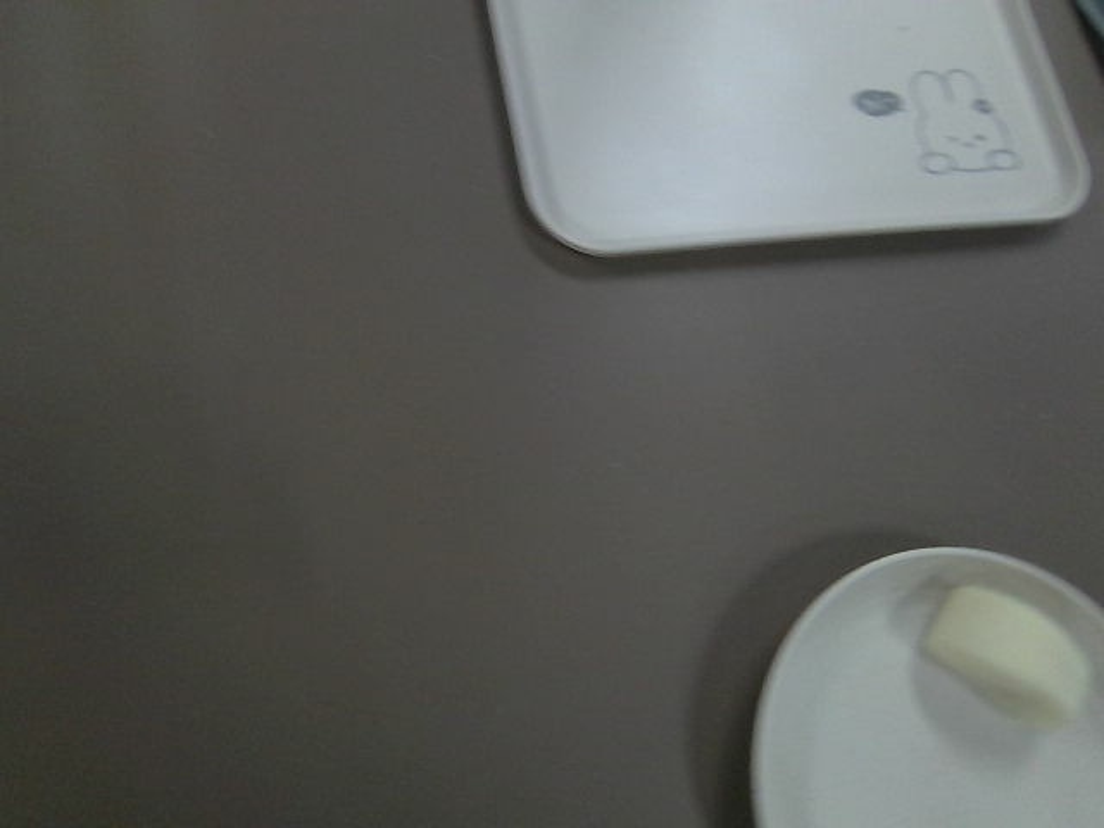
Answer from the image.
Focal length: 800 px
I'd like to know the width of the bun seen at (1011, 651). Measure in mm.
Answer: 44 mm.
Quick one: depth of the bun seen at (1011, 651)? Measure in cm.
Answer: 34.1 cm.
